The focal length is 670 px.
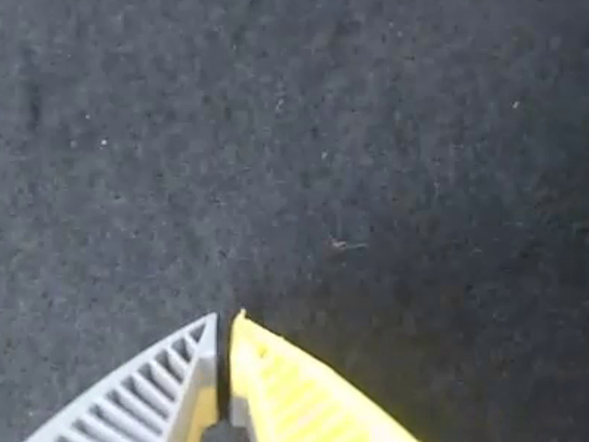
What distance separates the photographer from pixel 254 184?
139 mm

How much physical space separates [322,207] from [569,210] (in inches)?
1.84

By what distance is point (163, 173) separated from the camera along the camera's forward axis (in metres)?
0.141

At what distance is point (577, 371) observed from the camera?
5.06 inches

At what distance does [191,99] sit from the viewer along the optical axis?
0.142 metres

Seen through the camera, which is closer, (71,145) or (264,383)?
(264,383)

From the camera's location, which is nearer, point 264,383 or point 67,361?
point 264,383

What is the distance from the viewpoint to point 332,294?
135 mm

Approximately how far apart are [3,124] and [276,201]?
0.064m

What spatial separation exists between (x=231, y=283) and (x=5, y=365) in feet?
0.174

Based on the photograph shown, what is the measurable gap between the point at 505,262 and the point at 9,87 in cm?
11.2

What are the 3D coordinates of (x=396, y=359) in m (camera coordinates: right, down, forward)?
(0.020, 0.027, 0.132)

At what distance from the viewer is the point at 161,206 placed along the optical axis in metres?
0.141

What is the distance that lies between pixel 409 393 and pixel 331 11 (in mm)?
79

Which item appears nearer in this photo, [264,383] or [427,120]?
[264,383]

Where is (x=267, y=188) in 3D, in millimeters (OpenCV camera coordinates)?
(-5, -7, 138)

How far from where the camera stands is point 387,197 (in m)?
0.135

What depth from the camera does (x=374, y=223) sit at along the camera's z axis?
0.135 m

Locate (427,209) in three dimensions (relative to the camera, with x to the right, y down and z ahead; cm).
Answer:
(2.6, -0.2, 13.4)

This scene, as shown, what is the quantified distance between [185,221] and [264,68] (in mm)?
36

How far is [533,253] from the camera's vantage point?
131mm
